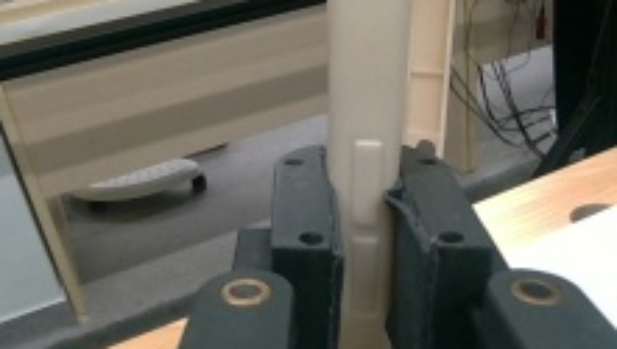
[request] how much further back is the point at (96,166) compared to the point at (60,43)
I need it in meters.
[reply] approx. 0.43 meters
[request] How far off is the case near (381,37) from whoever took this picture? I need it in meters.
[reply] approx. 0.09 meters
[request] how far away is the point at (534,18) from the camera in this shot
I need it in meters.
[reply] approx. 1.75 meters
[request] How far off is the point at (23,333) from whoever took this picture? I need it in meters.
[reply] approx. 1.42 meters
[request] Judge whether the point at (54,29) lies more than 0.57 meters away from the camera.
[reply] yes
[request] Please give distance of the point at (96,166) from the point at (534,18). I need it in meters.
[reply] approx. 1.27 meters
